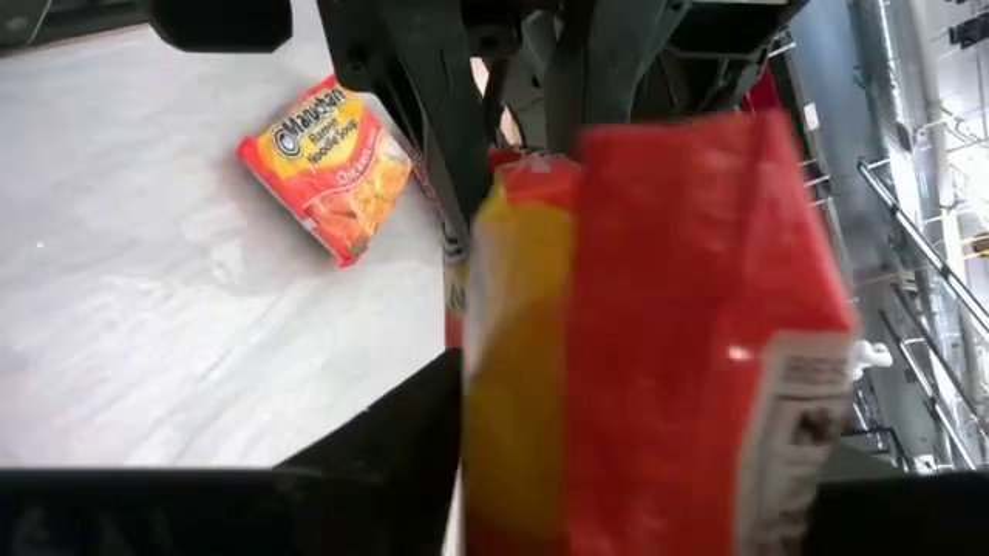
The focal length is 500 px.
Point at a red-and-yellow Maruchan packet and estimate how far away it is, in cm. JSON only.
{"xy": [328, 161], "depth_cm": 37.3}
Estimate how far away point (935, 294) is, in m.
4.247
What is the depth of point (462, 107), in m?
0.108
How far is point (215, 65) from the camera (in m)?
0.345
